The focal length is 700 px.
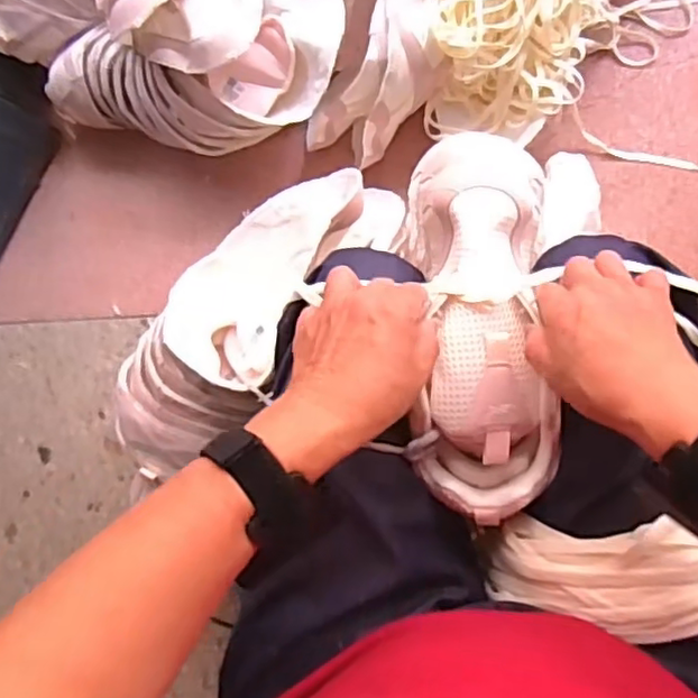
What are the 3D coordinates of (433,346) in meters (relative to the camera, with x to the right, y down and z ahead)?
(0.052, -0.003, 0.417)

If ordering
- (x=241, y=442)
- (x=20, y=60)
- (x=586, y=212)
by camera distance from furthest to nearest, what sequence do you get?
(x=20, y=60) → (x=586, y=212) → (x=241, y=442)

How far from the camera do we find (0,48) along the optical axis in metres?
0.880

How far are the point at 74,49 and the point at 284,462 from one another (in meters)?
0.738

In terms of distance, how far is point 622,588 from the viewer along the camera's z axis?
0.407 m

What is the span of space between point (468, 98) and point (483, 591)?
0.572m

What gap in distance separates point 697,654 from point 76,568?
0.331 metres

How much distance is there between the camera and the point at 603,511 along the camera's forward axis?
1.420ft

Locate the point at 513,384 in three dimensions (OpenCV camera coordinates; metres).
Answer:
(0.107, 0.022, 0.444)

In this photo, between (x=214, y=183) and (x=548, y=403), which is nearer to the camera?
(x=548, y=403)

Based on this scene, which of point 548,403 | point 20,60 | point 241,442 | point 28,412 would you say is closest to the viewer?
point 241,442

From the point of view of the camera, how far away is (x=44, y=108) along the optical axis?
0.974 meters

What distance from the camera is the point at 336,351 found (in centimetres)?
37.9

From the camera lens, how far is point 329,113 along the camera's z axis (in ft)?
2.812

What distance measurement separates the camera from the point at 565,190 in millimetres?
632

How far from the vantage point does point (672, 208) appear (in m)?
0.830

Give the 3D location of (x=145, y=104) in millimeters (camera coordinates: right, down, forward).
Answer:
(-243, -297, 847)

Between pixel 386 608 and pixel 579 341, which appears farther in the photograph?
pixel 386 608

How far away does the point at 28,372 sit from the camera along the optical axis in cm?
99.8

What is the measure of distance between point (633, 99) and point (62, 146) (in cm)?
77.7

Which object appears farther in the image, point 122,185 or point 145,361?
point 122,185

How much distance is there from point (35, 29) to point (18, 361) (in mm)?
432

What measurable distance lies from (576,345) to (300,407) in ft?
0.495
